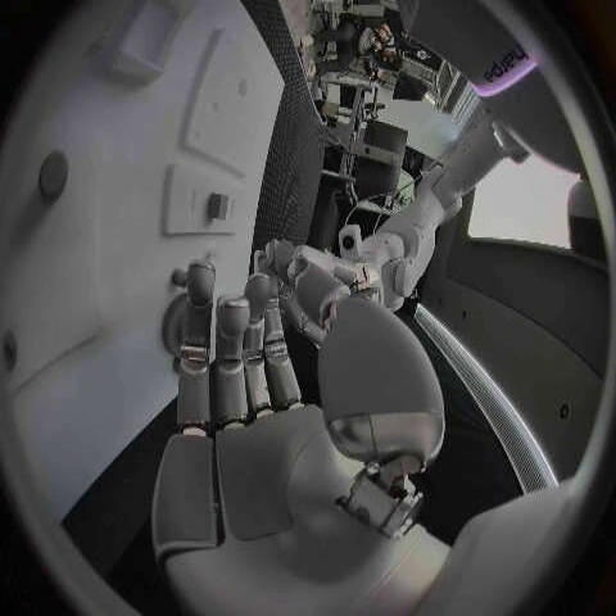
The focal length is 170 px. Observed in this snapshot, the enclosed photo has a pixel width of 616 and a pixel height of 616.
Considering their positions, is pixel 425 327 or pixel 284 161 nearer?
pixel 284 161

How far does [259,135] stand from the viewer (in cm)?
20.1

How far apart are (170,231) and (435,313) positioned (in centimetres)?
261.8

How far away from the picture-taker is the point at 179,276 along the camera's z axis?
0.462 ft

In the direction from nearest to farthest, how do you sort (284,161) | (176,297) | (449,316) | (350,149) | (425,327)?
1. (176,297)
2. (284,161)
3. (350,149)
4. (449,316)
5. (425,327)

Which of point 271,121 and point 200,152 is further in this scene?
point 271,121

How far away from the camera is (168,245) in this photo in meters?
0.127

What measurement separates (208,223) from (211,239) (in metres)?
0.021

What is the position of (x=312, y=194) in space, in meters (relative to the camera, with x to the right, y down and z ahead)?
(0.033, -0.326, 0.572)

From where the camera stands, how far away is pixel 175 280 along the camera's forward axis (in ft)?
0.464

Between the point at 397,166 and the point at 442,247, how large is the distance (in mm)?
1763

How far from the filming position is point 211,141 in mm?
130

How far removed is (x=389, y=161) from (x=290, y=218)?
86.6 centimetres

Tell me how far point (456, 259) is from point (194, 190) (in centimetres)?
252.6

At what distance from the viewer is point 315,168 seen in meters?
0.514

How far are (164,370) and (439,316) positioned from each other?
254.4cm

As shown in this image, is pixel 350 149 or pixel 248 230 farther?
pixel 350 149

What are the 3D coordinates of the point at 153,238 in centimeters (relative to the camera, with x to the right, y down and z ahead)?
(-12.7, -4.7, 10.9)

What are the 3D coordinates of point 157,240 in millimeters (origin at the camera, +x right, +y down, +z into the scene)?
(-127, -46, 113)

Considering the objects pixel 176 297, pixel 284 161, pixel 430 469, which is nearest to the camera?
pixel 176 297

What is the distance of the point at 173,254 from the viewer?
136mm

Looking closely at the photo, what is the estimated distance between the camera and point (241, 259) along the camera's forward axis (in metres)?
0.264

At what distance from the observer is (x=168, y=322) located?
0.141 m
